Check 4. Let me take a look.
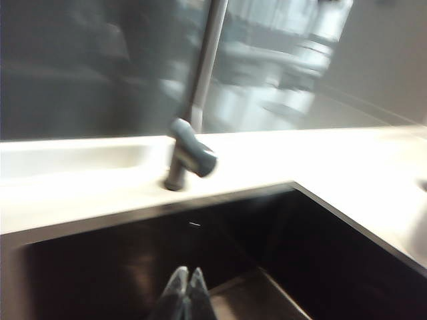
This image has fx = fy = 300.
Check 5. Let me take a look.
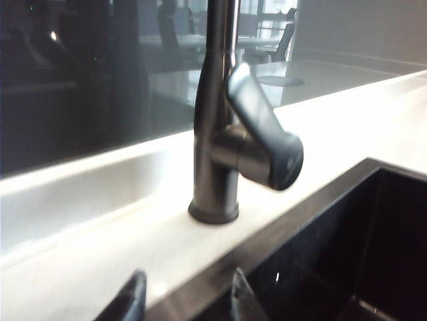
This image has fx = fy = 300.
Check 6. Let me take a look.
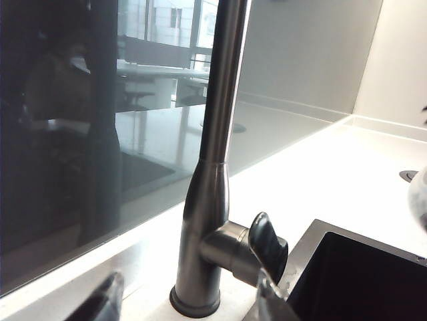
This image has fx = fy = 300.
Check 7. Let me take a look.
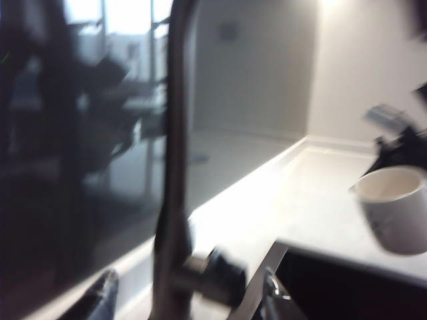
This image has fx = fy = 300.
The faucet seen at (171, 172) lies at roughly 27.9cm from the camera.
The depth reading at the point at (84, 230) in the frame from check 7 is 29.1cm.
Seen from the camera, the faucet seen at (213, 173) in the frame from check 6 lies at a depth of 24.7cm.
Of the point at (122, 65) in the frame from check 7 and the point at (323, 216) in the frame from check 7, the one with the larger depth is the point at (323, 216) in the frame from check 7.
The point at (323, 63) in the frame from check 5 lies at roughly 52.7cm from the camera.
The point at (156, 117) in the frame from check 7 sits 36.9cm from the camera.
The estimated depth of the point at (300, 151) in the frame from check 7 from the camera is 132.7cm.
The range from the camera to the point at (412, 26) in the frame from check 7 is 119.6cm.
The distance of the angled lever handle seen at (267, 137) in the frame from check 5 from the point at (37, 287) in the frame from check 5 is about 17.8cm.
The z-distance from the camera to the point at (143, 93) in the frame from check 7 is 33.9cm.
